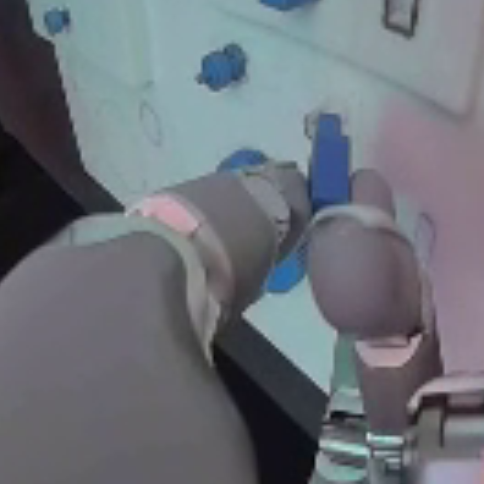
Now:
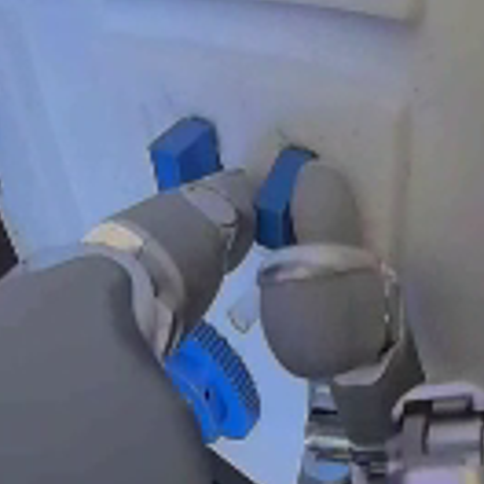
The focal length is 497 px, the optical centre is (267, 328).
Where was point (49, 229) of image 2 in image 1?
[118, 64]
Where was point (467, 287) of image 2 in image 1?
out of view
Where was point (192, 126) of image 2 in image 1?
out of view
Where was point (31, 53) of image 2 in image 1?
out of view
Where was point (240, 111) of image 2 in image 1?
out of view
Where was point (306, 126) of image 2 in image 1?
out of view
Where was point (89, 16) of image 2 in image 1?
out of view
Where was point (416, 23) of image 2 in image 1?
out of view
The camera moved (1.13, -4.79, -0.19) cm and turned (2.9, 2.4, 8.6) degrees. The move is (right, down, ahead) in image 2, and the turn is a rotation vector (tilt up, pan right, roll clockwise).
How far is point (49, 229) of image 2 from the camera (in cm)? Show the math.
Match in image 1: (118, 64)
Lens distortion: too large to triangulate
Depth by eye ≈ 26.9 cm
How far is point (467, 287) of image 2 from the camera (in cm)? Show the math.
Match in image 1: out of view, so can't triangulate
Depth by eye ≈ 12.4 cm
